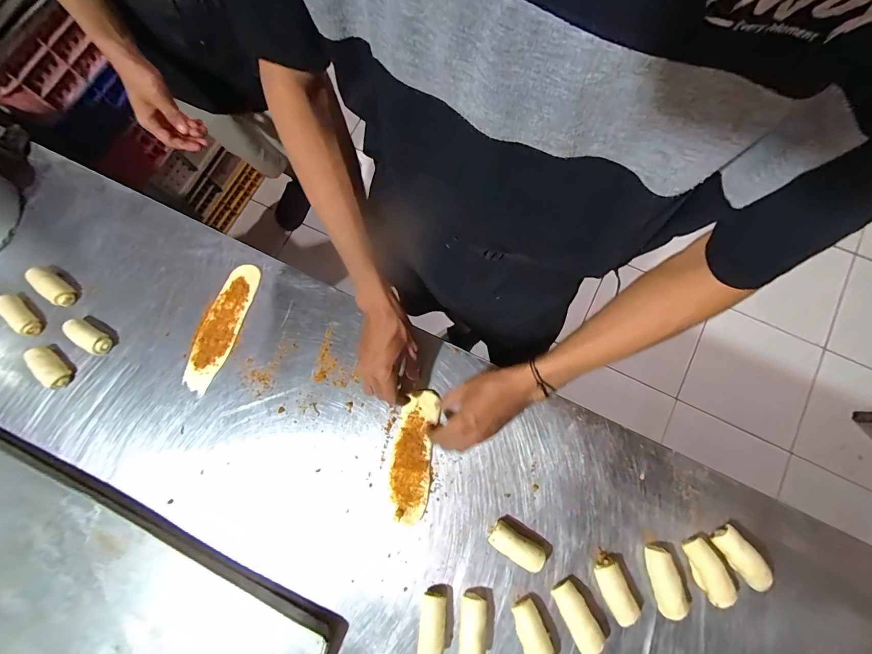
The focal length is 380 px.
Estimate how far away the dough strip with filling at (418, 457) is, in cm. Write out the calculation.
Opposite edges: (423, 389), (405, 524)
Real size ≈ 20.6 cm
Apparent size = √((423 - 405)² + (524 - 389)²) = 136 px
Depth = focal length · real size / apparent size = 380 · 20.6 / 136 = 57.6 cm
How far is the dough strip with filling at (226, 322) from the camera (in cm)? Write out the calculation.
Opposite edges: (247, 264), (192, 392)
Real size ≈ 22.8 cm
Apparent size = √((247 - 192)² + (392 - 264)²) = 139 px
Depth = focal length · real size / apparent size = 380 · 22.8 / 139 = 62.3 cm
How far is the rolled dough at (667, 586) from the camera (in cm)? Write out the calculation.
Opposite edges: (655, 543), (678, 621)
Real size ≈ 11.1 cm
Apparent size = √((678 - 655)² + (621 - 543)²) = 81 px
Depth = focal length · real size / apparent size = 380 · 11.1 / 81 = 52.1 cm
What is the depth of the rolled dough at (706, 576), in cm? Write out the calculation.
Opposite edges: (689, 537), (729, 606)
Real size ≈ 10.9 cm
Apparent size = √((729 - 689)² + (606 - 537)²) = 80 px
Depth = focal length · real size / apparent size = 380 · 10.9 / 80 = 51.8 cm
